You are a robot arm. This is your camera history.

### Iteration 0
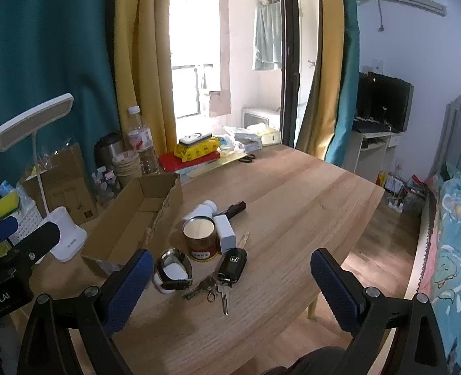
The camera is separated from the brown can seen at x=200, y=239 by 30.5 cm.
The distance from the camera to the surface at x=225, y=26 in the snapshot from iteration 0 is 179.6 cm.

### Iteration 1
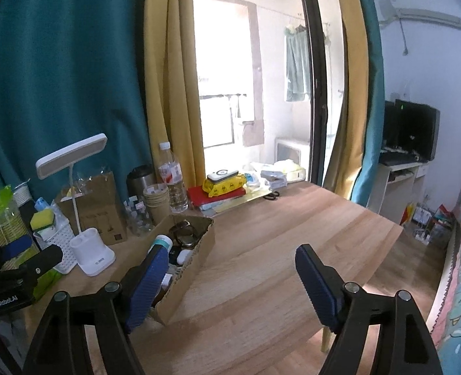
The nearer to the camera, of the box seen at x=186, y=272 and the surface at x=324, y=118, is the box seen at x=186, y=272.
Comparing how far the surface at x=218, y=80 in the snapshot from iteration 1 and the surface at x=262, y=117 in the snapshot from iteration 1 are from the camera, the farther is the surface at x=262, y=117 in the snapshot from iteration 1.
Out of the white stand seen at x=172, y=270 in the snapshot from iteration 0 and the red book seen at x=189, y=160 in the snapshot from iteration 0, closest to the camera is the white stand.
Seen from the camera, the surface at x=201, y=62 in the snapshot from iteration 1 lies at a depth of 176.4 cm.
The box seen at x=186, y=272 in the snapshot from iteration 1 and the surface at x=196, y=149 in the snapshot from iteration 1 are 42.4 cm apart.
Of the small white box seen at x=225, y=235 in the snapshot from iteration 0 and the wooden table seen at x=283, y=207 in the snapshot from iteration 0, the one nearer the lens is the small white box.
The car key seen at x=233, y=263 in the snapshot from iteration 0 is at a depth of 30.9 cm.
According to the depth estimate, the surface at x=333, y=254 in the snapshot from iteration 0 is 32.2 cm from the camera.
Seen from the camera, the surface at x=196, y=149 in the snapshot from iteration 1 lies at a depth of 65.9 cm.
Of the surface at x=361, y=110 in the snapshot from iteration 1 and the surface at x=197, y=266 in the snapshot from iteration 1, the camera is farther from the surface at x=361, y=110 in the snapshot from iteration 1.
